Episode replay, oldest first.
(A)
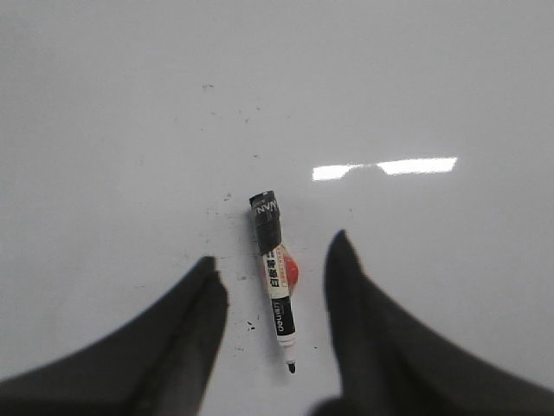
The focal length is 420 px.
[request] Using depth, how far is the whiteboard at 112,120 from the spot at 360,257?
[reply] My estimate is 232 millimetres.
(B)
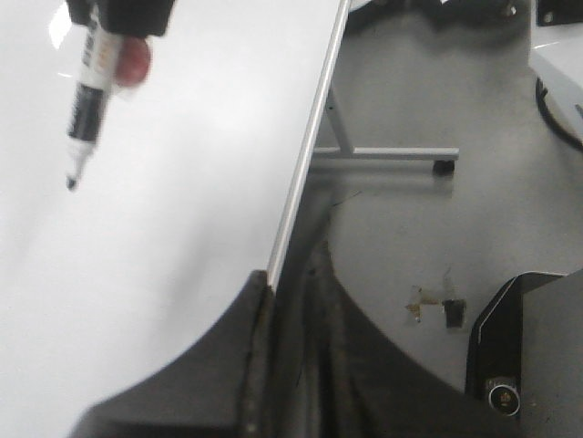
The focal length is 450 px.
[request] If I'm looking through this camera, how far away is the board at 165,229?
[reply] Close to 406 millimetres.
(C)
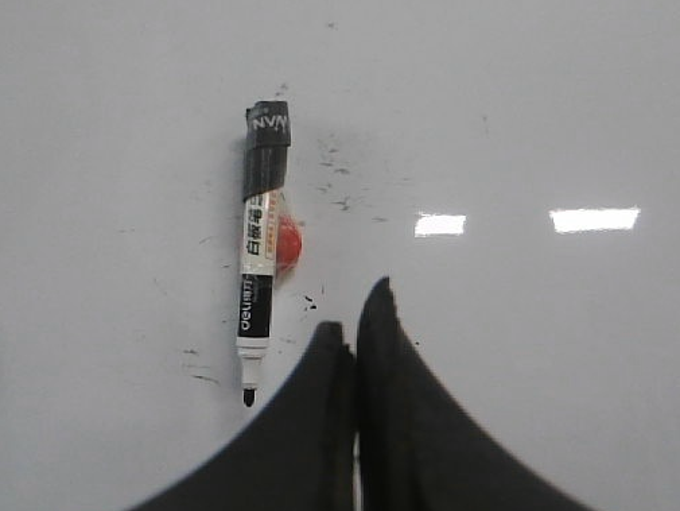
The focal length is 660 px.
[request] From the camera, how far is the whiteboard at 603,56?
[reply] Roughly 317 millimetres.
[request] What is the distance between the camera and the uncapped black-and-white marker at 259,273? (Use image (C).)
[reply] It's about 300 millimetres away.
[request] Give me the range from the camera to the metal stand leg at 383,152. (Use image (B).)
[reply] Depth: 1268 millimetres.
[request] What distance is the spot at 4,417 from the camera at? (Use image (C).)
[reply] It's 332 millimetres away.
